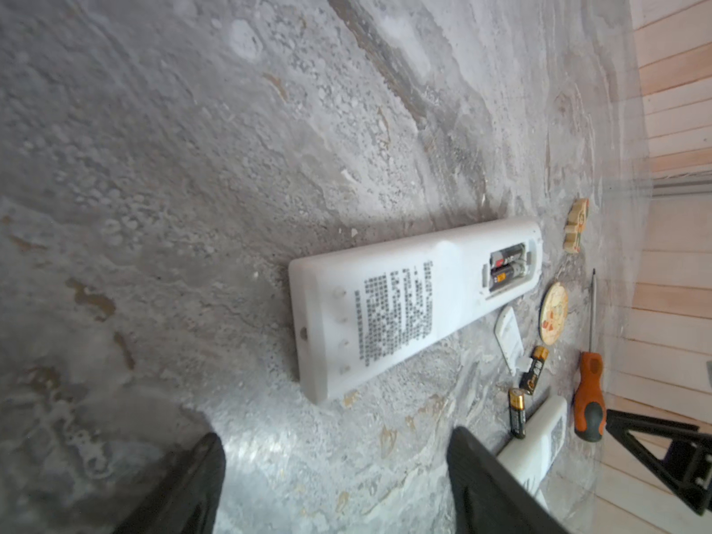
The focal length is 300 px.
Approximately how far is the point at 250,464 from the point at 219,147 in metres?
0.101

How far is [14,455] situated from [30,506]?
13 millimetres

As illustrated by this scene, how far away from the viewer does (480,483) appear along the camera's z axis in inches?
2.99

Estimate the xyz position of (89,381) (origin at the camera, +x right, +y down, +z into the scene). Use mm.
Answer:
(-68, 27, 70)

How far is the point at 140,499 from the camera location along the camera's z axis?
80mm

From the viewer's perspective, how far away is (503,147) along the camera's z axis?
0.211m

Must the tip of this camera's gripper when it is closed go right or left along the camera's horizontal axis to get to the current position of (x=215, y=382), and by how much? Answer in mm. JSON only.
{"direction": "left", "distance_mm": 38}

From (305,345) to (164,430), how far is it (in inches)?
1.86

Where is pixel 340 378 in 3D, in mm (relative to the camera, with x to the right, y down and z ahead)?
(-6, 37, 106)

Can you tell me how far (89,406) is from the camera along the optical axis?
7.1cm

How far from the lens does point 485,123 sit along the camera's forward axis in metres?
0.192

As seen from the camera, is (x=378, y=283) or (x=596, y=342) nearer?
(x=378, y=283)

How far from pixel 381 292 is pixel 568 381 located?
38.1 cm

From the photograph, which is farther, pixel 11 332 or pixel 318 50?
pixel 318 50

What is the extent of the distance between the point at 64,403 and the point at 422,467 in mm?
175

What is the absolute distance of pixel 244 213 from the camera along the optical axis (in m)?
0.095

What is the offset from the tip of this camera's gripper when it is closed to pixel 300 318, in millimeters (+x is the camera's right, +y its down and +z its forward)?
(-12, -37, 9)

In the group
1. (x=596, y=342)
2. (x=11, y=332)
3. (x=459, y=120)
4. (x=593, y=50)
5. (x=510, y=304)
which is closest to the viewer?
(x=11, y=332)

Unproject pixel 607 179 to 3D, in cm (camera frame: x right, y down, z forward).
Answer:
(32.1, -10.4, 41.4)

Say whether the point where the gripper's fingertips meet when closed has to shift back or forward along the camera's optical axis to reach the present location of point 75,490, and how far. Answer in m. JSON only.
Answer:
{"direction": "back", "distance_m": 0.023}

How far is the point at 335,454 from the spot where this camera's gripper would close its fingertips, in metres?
0.044

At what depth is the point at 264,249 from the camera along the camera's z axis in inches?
3.96

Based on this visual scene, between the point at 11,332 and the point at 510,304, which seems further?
the point at 510,304

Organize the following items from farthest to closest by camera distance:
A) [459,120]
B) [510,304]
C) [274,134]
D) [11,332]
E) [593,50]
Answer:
[593,50], [510,304], [459,120], [274,134], [11,332]

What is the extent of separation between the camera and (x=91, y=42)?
6.7 centimetres

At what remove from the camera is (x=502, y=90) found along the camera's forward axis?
0.665 feet
